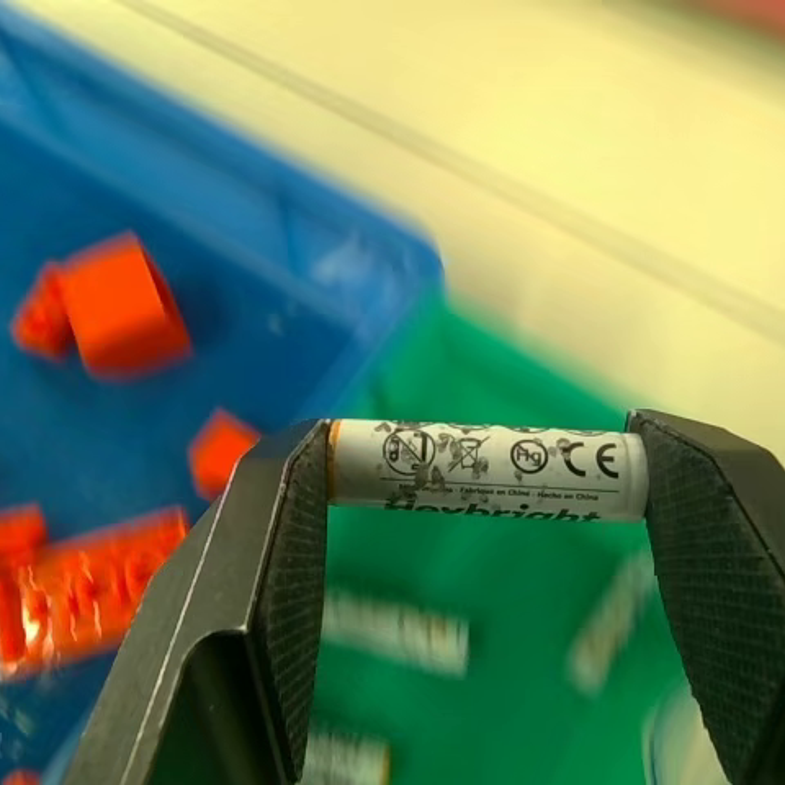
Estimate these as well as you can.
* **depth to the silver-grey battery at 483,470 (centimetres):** 9
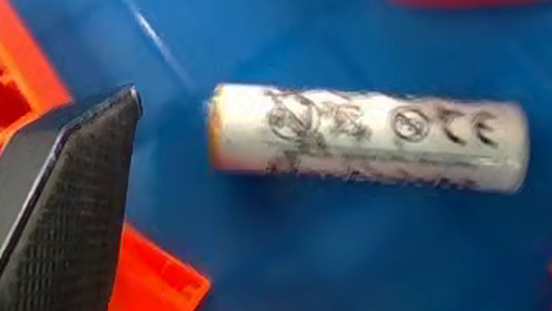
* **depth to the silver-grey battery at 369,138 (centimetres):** 10
